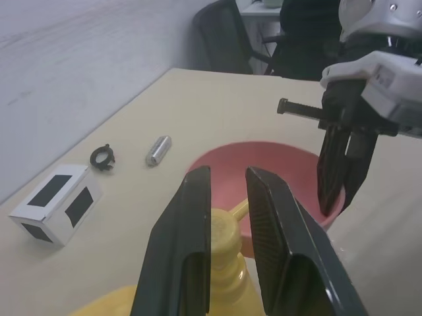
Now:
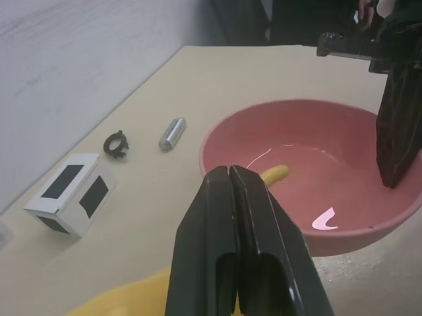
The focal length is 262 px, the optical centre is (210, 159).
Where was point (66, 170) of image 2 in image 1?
[54, 180]
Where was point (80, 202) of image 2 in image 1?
[65, 211]
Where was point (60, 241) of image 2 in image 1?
[42, 249]
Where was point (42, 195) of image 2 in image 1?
[28, 203]
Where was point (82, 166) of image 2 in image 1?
[70, 176]
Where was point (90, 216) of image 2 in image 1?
[73, 226]
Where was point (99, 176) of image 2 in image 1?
[85, 187]
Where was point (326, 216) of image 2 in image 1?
hidden
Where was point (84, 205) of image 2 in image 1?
[69, 214]
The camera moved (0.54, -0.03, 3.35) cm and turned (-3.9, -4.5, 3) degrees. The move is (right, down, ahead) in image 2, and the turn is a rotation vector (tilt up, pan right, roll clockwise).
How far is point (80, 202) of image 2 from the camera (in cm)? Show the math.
Same point in image 1: (65, 211)
Lens distortion: small
With the camera's turn undone = (65, 211) rotated by (3.9, 4.5, -3) degrees = (95, 198)
Parallax in x = 95 − 80 = 15 px
Pixels from centre = 95 − 210 = -115 px
Depth = (focal length × move right − pixels from centre × move ahead) ÷ parallax = (262 × 0.54 − (-115) × 3.35) ÷ 15 = (141.48 − (-385.25)) ÷ 15 = 526.73 ÷ 15 = 35.1 cm
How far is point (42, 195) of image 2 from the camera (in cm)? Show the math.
Same point in image 1: (28, 203)
Lens distortion: small
With the camera's turn undone = (28, 203) rotated by (3.9, 4.5, -3) degrees = (60, 192)
Parallax in x = 60 − 42 = 18 px
Pixels from centre = 60 − 210 = -150 px
Depth = (focal length × move right − pixels from centre × move ahead) ÷ parallax = (262 × 0.54 − (-150) × 3.35) ÷ 18 = (141.48 − (-502.5)) ÷ 18 = 643.98 ÷ 18 = 35.8 cm
